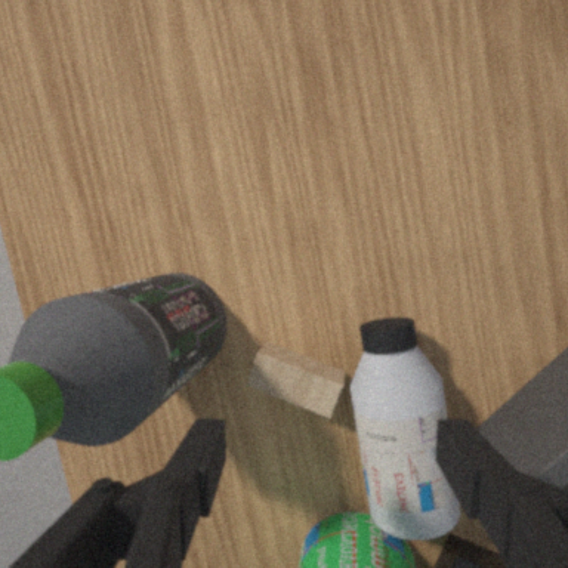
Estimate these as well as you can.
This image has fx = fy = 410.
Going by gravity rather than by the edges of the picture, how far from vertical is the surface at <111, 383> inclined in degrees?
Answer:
36 deg
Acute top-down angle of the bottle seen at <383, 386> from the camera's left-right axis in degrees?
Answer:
80 deg
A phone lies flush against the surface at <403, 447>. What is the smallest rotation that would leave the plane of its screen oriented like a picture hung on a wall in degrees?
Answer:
86 deg
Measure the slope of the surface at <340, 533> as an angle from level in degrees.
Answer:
90 deg
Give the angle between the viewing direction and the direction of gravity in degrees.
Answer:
12 deg
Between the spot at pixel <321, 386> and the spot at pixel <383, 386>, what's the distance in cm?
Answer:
4.0 cm
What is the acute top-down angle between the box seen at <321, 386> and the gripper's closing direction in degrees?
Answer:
20 deg
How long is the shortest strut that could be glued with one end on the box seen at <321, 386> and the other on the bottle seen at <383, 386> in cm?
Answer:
0.4 cm
